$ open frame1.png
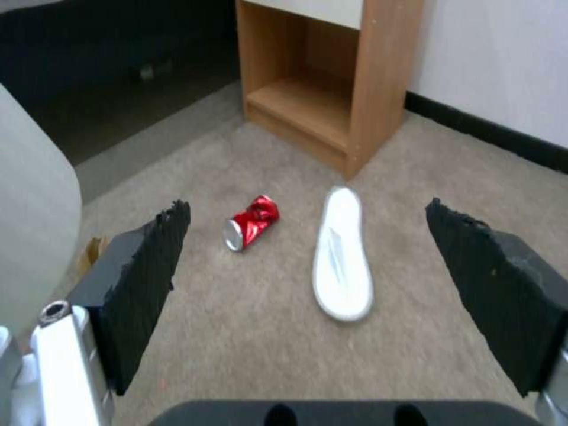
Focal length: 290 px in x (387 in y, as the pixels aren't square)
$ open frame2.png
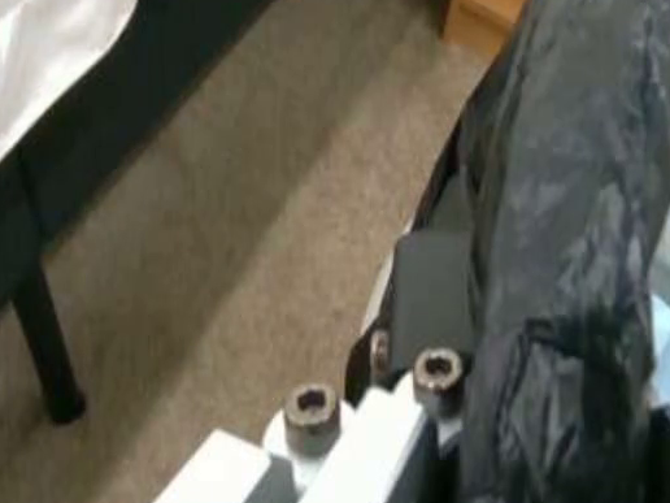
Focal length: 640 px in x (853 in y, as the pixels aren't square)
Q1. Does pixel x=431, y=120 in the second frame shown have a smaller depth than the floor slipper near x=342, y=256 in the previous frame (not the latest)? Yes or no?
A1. no

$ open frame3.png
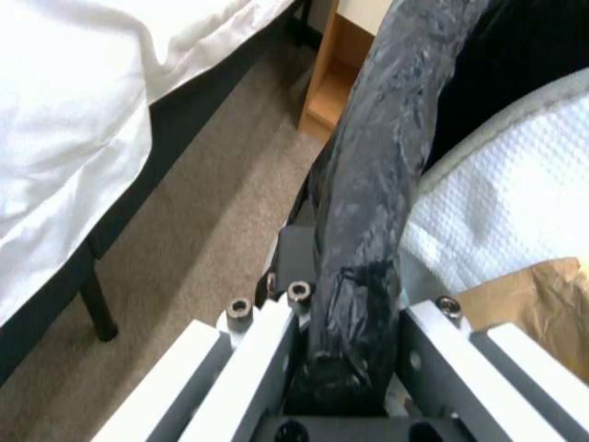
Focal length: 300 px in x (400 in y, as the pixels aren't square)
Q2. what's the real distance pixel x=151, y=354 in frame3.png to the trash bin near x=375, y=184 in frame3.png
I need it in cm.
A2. 52.8 centimeters

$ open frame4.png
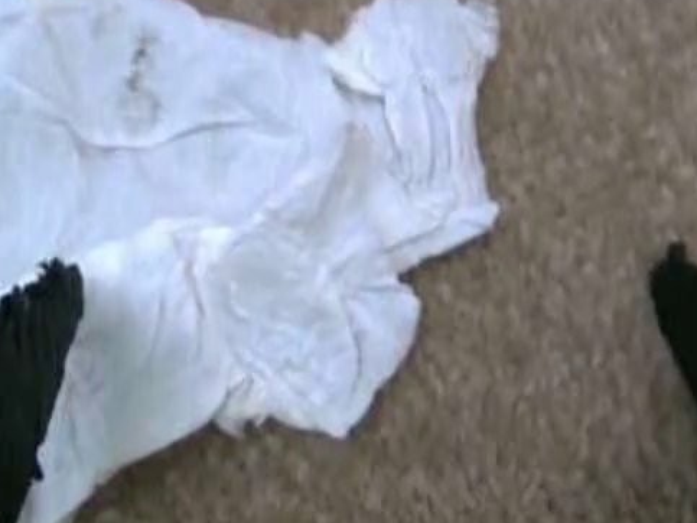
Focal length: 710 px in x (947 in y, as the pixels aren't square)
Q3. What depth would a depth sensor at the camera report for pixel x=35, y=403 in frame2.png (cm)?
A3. 59.7 centimeters

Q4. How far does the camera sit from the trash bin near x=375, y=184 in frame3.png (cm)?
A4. 7.5 centimeters

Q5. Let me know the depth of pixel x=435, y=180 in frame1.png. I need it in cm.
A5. 73.1 centimeters

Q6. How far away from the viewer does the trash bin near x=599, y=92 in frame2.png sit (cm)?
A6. 7.2 centimeters

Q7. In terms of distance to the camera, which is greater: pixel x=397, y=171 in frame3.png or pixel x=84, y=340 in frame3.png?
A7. pixel x=84, y=340 in frame3.png

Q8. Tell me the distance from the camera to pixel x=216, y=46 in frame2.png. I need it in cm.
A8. 55.2 centimeters

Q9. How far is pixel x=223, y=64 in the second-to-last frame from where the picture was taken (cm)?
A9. 48.4 centimeters

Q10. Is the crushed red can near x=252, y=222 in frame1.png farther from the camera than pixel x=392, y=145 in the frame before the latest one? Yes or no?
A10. yes

